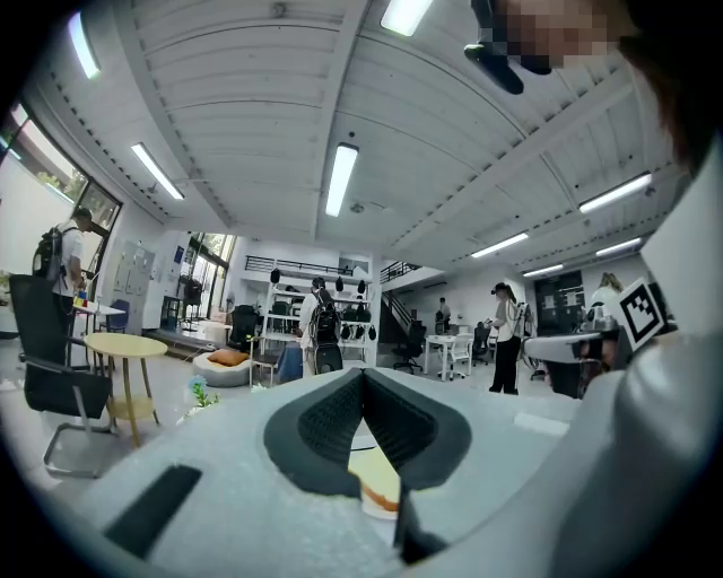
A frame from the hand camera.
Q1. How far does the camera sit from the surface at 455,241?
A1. 3.42 m

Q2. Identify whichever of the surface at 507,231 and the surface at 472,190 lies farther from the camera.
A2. The surface at 507,231

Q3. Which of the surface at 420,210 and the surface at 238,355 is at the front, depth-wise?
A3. The surface at 238,355

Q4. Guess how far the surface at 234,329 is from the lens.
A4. 2.69 m

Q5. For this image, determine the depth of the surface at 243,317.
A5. 2.85 m

